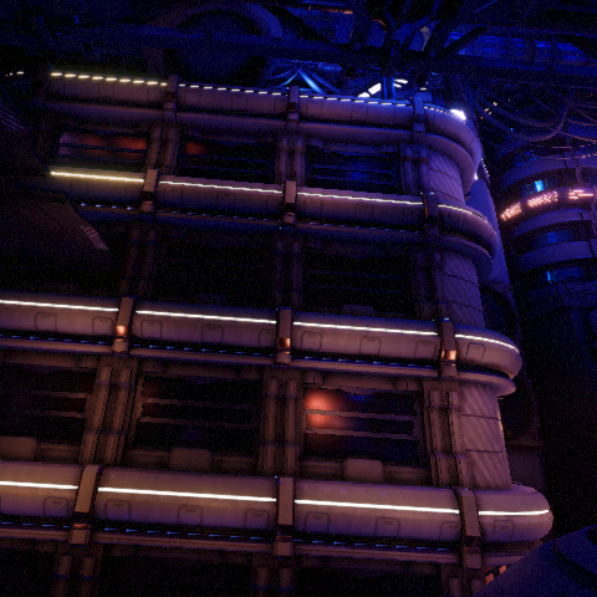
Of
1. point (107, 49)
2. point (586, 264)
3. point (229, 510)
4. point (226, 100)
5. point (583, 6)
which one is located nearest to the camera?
point (583, 6)

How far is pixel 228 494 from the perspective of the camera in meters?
10.6

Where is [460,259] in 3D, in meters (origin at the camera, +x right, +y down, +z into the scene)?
(6.00, -1.55, 15.46)

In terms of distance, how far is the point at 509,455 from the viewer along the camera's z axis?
21.3 metres

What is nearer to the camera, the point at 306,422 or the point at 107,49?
the point at 306,422

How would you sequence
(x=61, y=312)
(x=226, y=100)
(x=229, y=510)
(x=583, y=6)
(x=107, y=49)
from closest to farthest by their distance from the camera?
(x=583, y=6) → (x=229, y=510) → (x=61, y=312) → (x=226, y=100) → (x=107, y=49)

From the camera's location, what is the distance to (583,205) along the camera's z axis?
31.1m

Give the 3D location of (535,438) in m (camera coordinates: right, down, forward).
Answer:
(11.12, 6.50, 20.80)

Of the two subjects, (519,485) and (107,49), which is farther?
(107,49)

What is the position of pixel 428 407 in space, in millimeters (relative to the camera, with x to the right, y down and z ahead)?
(3919, 3264, 13050)

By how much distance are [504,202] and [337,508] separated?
32.1 metres

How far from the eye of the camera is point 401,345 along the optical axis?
12636mm

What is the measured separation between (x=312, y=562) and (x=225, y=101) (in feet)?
50.7

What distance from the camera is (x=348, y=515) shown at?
10924 mm

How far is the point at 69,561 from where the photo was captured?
33.6ft

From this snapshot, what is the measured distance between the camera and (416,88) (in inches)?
1119

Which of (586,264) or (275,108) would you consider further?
(586,264)

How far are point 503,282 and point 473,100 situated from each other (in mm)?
14415

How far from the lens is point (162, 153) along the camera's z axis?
1463cm

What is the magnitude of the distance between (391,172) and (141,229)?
395 inches

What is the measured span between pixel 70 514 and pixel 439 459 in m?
10.1

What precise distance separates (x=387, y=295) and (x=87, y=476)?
1061cm

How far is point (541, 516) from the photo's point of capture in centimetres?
1244
